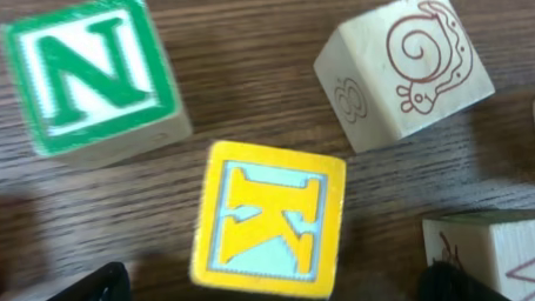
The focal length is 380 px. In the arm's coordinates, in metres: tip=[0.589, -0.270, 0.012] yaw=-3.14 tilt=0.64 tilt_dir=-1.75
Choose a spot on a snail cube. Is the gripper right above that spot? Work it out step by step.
Snail cube: pixel (405, 64)
Going straight down, the gripper lands at: (277, 281)
Error right in the picture ≈ 0.027 m
Error up in the picture ≈ 0.052 m
Picture right, in the arm's axes = (cos(yaw), sin(yaw)) = (cos(-3.14), sin(-3.14)) = (-1.000, -0.002)
Picture up, in the arm's axes = (-sin(yaw), cos(yaw)) = (0.002, -1.000)
Move = error right × picture right + error up × picture up = 0.027 × (-1.000, -0.002) + 0.052 × (0.002, -1.000) = (-0.027, -0.052) m
Goal = tip + move = (0.589, -0.270) + (-0.027, -0.052) = (0.562, -0.322) m
Length of the move = √((-0.027)² + (-0.052)²) = 0.059 m
Lined up (within 0.02 m)? 0.059 ≥ 0.02, so no
